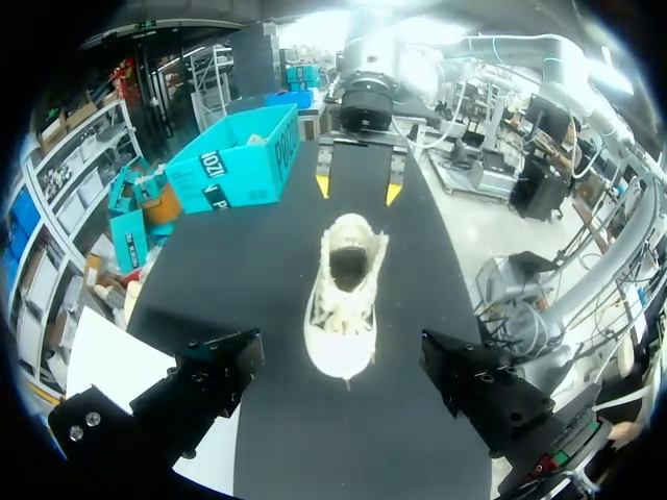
Which one is more distant from the lens: pixel (211, 414) or pixel (232, 104)?
pixel (232, 104)
Pixel (286, 214) from pixel (198, 276), distance?
23.3 centimetres
Which is nearest the camera out of pixel (286, 214) and pixel (198, 276)?
pixel (198, 276)
What's the straight distance from pixel (211, 414) over to pixel (232, 104)?
178.9 centimetres
